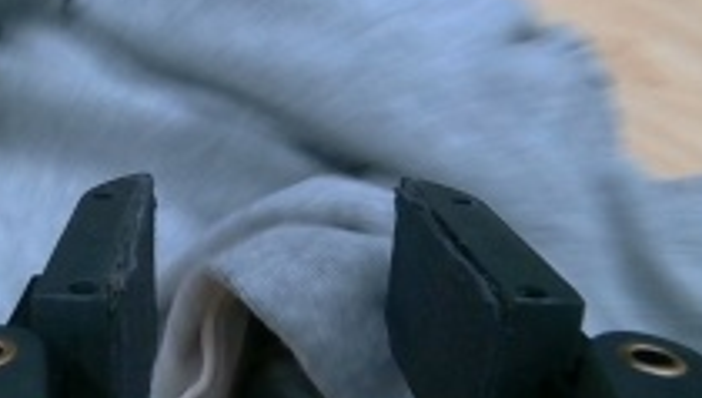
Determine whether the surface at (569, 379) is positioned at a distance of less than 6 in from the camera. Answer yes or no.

yes

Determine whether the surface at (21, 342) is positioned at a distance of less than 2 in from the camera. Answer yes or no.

no

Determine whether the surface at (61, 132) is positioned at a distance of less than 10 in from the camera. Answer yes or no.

yes

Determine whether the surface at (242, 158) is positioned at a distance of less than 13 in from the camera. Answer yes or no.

yes

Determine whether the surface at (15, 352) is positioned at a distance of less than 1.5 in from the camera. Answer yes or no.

no

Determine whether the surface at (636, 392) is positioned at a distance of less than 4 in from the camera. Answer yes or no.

yes

